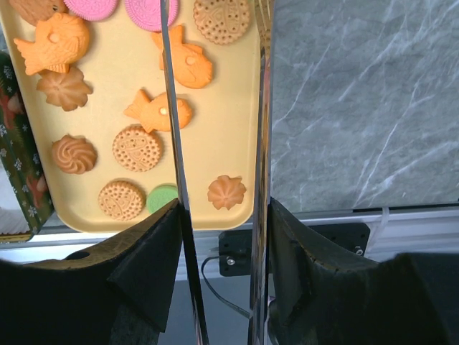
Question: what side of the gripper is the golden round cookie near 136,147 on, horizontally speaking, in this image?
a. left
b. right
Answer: a

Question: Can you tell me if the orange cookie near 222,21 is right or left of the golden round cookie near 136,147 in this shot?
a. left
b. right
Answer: b

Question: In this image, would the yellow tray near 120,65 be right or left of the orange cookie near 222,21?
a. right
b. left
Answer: b

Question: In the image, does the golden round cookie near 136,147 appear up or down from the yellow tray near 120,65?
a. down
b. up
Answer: a

